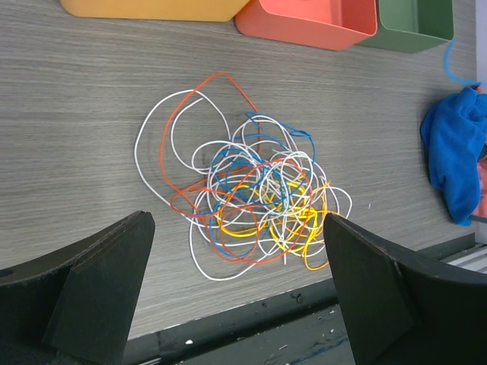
- remaining stroke from fingertips to the yellow tray seen at (x=205, y=11): 10.1in
- L/R of the yellow tray seen at (x=205, y=11) w.r.t. gripper: left
